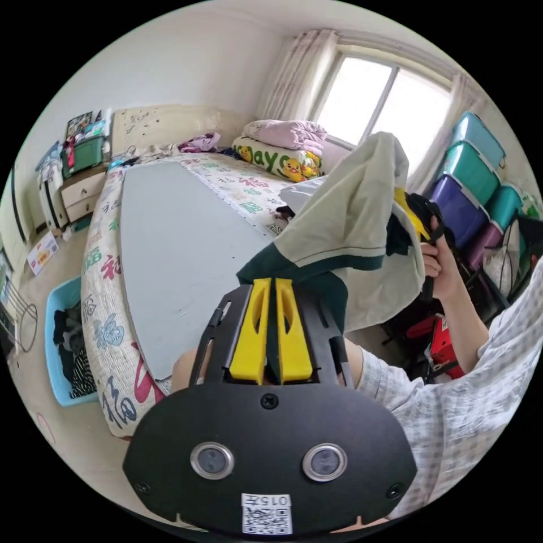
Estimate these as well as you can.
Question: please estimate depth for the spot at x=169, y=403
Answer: 0.041m.

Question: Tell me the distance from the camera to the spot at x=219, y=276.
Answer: 0.385m.

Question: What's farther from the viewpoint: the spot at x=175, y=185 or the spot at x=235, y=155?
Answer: The spot at x=235, y=155.

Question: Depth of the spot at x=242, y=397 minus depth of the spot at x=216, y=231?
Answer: -0.454m.

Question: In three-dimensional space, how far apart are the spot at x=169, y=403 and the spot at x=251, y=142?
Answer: 1.896m.

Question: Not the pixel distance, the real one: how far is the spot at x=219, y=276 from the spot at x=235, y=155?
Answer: 1.791m.

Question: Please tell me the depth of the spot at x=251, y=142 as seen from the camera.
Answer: 1.274m.

